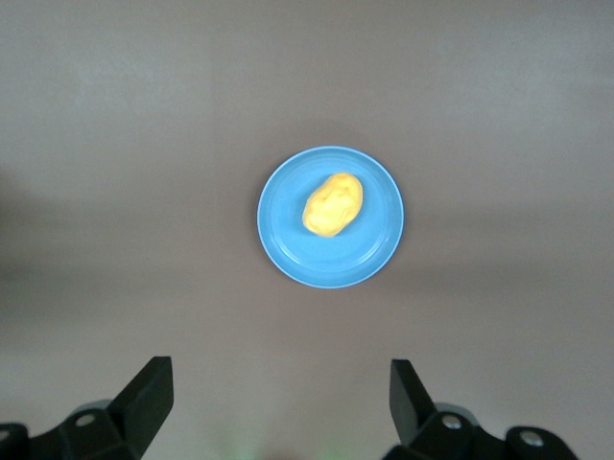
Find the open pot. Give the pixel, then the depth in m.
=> Open pot not visible.
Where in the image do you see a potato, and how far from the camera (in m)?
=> (334, 203), 0.475m
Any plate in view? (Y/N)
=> Y.
